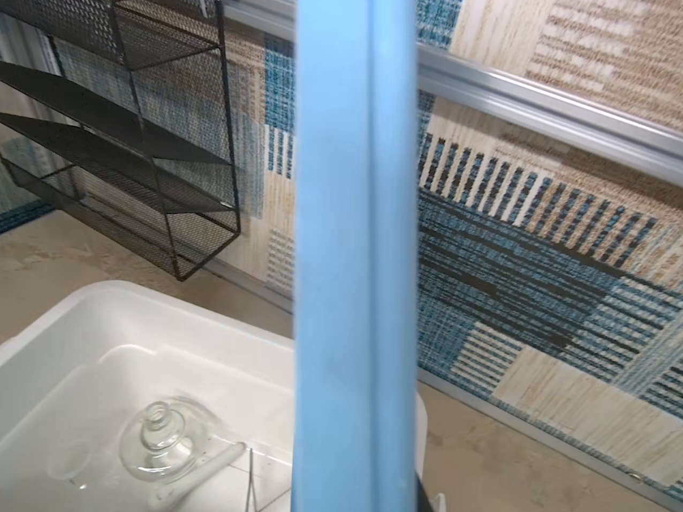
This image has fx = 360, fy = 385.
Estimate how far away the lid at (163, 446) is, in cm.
36.0
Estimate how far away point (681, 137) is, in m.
0.27
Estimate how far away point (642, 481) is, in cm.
51.0
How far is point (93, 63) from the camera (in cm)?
54.5
